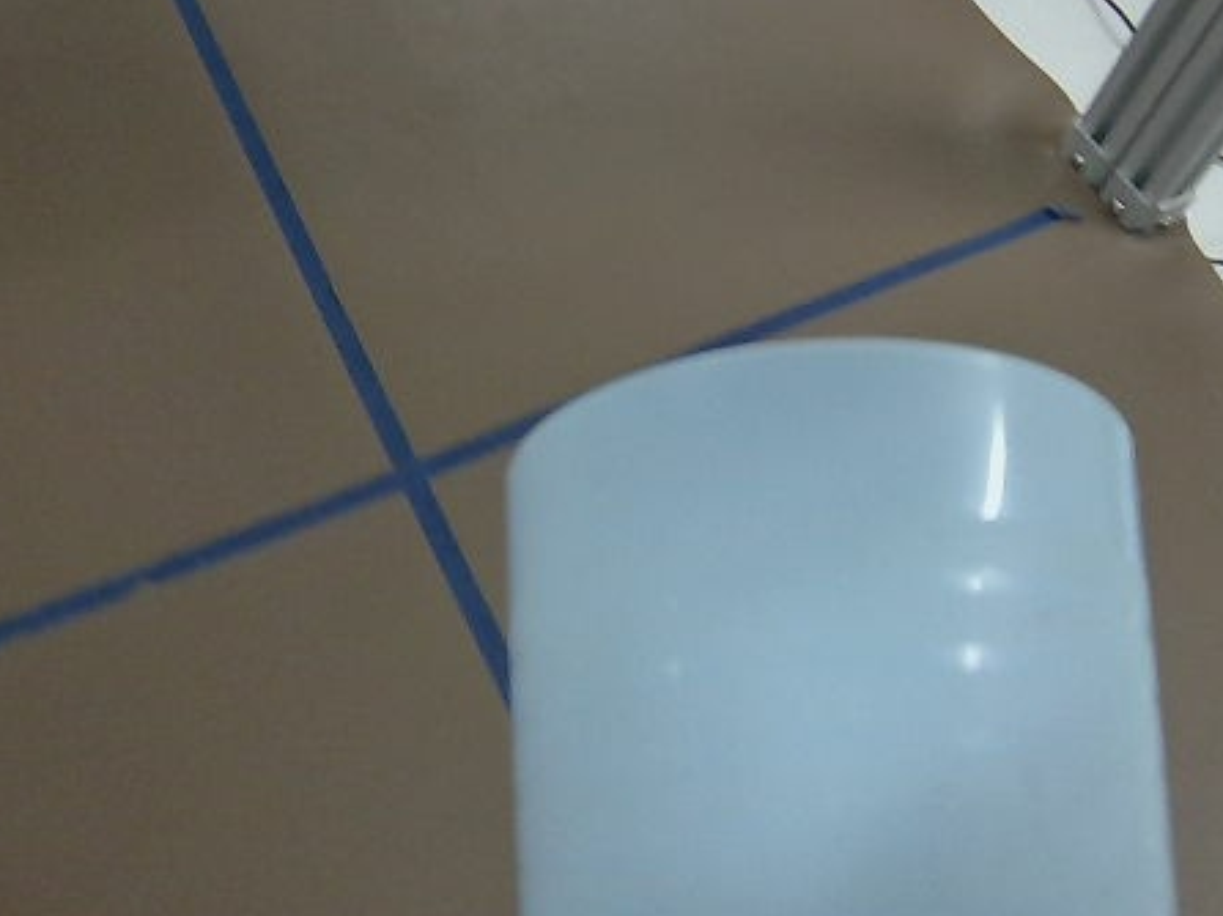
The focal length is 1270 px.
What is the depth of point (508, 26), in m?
0.65
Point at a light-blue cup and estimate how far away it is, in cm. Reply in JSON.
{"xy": [840, 697], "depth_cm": 10.3}
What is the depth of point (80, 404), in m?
0.50
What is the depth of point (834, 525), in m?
0.11
